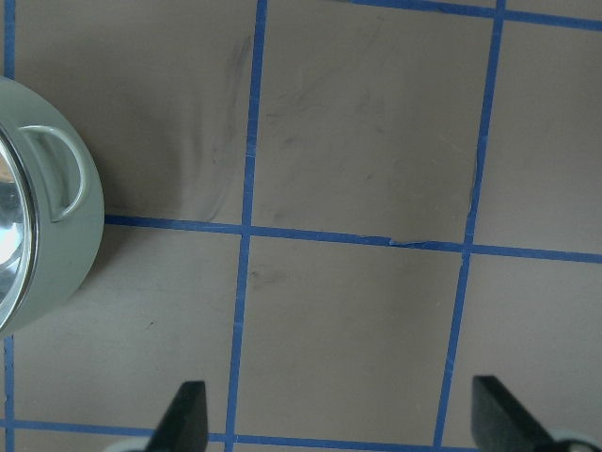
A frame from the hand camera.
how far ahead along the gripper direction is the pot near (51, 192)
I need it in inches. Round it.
7 in
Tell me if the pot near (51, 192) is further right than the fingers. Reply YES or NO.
NO
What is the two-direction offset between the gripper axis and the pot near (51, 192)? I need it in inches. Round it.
8 in left, 3 in up
